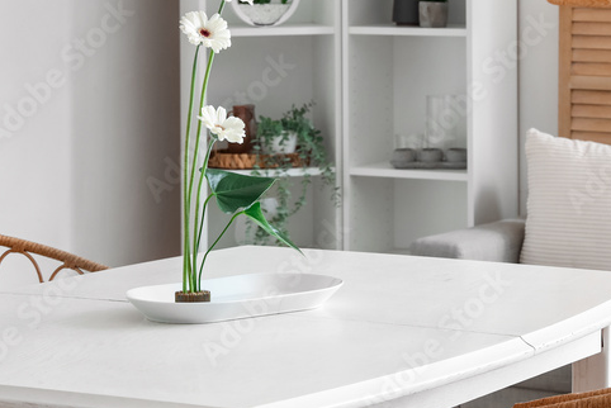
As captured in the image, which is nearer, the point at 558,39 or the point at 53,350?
the point at 53,350

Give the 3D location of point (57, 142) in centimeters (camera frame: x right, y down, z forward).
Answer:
(-68, -17, 418)

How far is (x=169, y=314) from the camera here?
2.35m

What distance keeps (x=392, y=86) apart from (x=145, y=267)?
2089 millimetres

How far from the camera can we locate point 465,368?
6.85ft

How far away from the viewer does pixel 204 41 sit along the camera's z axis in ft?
7.50

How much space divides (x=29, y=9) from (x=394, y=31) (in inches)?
42.6

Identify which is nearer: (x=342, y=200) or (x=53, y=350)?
(x=53, y=350)

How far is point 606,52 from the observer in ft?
15.0

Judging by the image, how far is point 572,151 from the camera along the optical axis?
170 inches

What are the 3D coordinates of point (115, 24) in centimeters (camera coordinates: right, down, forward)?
(-55, -52, 438)

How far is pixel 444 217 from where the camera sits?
4.89m

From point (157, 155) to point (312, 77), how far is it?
0.57 m

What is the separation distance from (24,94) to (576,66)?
1.68m

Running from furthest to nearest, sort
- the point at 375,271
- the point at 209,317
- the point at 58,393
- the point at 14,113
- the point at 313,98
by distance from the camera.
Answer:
the point at 313,98
the point at 14,113
the point at 375,271
the point at 209,317
the point at 58,393

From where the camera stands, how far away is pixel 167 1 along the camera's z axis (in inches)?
181

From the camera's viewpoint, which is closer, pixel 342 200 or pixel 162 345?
pixel 162 345

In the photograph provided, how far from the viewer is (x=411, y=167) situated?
14.9ft

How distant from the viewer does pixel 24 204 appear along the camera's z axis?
13.4 feet

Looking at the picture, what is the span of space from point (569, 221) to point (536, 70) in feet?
2.30

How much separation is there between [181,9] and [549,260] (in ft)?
4.25

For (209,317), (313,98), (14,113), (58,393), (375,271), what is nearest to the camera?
(58,393)

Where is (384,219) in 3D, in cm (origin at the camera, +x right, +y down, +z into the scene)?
(25, 5, 484)
